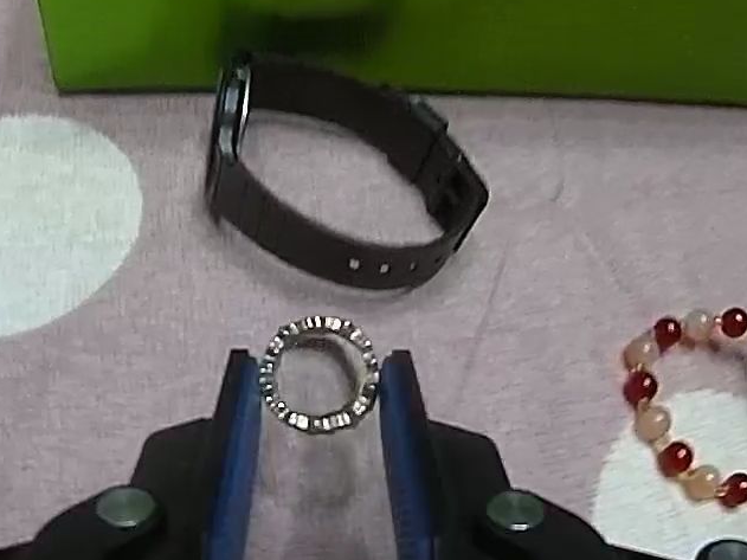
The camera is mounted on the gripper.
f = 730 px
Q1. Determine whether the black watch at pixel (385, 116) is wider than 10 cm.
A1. no

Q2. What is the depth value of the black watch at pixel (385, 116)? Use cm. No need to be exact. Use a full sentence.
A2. The distance from the camera to the black watch at pixel (385, 116) comes out to 19 cm.

